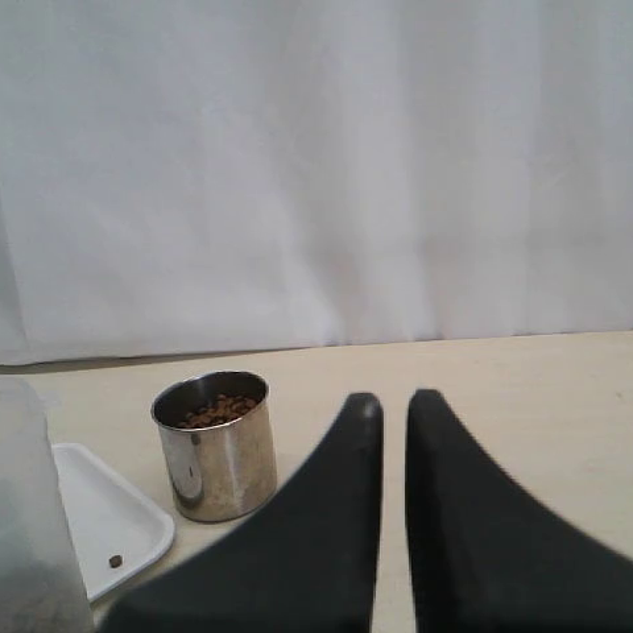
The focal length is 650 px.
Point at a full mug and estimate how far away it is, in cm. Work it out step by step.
Location: (215, 447)
Edge pixels: (166, 461), (272, 433)
Size in pixels = sqrt((272 - 166)**2 + (461 - 433)**2) = 110 px
Physical size ~ 7.6 cm
Distance = focal length * physical size / size in pixels = 650 * 7.6 / 110 = 44.9 cm
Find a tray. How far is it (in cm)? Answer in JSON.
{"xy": [110, 509], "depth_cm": 48.8}
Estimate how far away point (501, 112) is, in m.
0.66
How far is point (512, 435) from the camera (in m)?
0.56
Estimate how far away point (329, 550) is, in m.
0.07
